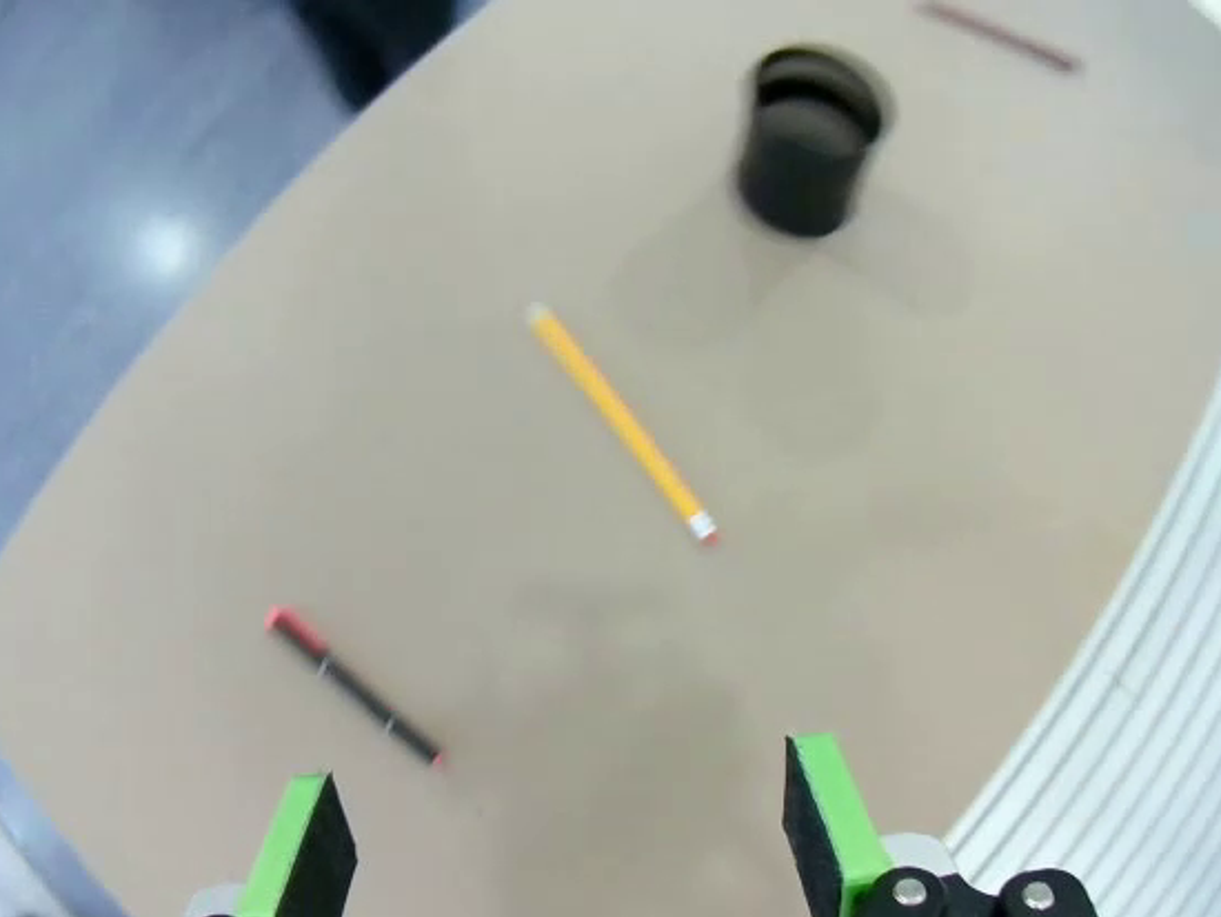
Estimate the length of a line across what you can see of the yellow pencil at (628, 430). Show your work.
Actual size ≈ 18.1 cm
Endpoints: (531, 307), (716, 540)
Apparent size = √((716 - 531)² + (540 - 307)²) = 298 px
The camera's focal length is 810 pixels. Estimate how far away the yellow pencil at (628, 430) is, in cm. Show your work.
Depth = focal length × actual size / apparent size = 810 × 18.1 / 298 = 49.2 cm
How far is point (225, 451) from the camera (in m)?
0.50
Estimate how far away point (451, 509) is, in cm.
47.5
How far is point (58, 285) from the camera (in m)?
1.65
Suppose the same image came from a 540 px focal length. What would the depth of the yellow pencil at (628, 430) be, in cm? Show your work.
Depth = focal length × actual size / apparent size = 540 × 18.1 / 298 = 32.8 cm
